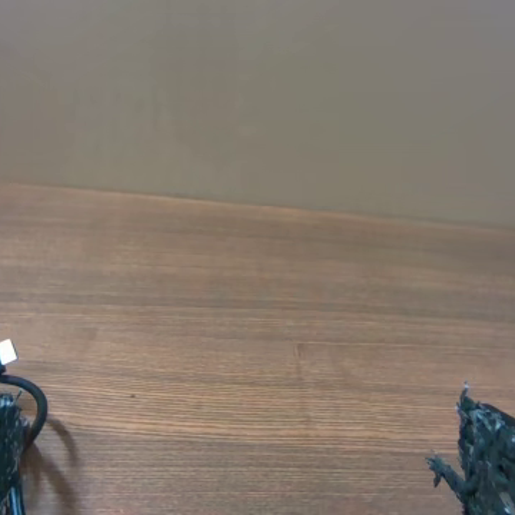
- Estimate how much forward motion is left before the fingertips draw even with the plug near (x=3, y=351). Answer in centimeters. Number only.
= 16.2
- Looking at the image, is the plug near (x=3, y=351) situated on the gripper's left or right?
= left
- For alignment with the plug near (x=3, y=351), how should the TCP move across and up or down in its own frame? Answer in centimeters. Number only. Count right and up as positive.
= -15.3, -10.6
